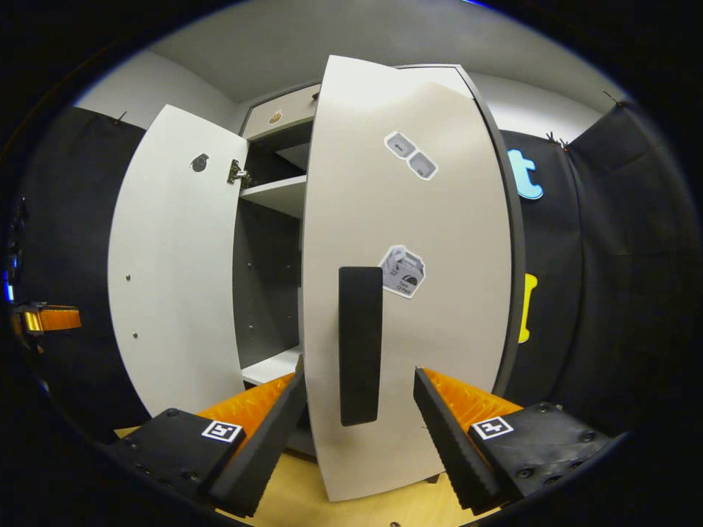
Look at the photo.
proximity winner the surface at <269, 151> vs the surface at <523, 293>: surface at <523, 293>
the surface at <184, 349> depth (from camera) (meters): 0.313
camera range gap the surface at <247, 359> over the surface at <488, 360> (meters): 0.235
nearer the camera, the surface at <515, 223> or the surface at <240, 336>: surface at <515, 223>
direct distance the surface at <515, 223>–the surface at <523, 293> (meters): 0.103
distance between the surface at <184, 349> and the surface at <247, 359> (meters): 0.185
